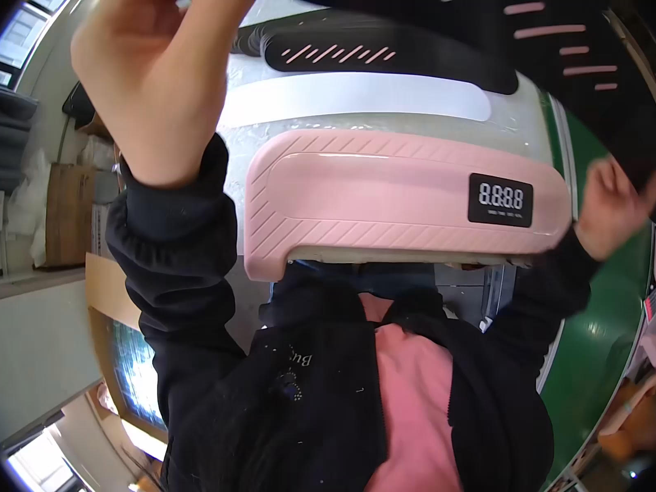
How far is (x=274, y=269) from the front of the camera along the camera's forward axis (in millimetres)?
290

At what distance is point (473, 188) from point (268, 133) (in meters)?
0.273

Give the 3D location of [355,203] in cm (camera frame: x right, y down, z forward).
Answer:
(3.0, -4.5, 27.0)

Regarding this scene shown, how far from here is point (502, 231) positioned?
265mm

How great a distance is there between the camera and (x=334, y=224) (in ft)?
0.902

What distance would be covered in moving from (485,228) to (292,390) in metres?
0.278

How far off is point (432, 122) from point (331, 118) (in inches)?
5.60

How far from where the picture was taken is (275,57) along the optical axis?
0.288 m

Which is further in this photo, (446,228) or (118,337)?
(118,337)

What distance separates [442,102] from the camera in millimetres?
297

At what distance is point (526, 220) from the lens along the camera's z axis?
25.9 cm

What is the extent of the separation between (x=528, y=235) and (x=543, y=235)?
0.124 ft

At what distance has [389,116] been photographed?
1.012 feet

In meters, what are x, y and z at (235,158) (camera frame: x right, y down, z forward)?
(-0.129, -0.122, 0.323)

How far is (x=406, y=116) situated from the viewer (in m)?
0.306

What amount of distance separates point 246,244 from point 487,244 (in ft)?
0.969

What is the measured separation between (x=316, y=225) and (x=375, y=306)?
0.216m

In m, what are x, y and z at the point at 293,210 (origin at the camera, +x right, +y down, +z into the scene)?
(-0.038, -0.040, 0.275)

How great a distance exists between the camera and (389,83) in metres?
0.298
